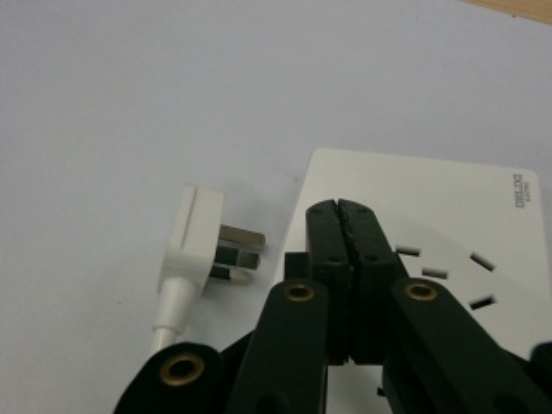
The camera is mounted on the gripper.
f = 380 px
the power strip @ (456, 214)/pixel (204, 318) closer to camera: the power strip @ (456, 214)
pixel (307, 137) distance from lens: 0.192 m
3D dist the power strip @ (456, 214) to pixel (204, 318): 0.101 m
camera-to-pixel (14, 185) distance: 0.210 m
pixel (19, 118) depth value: 0.246 m
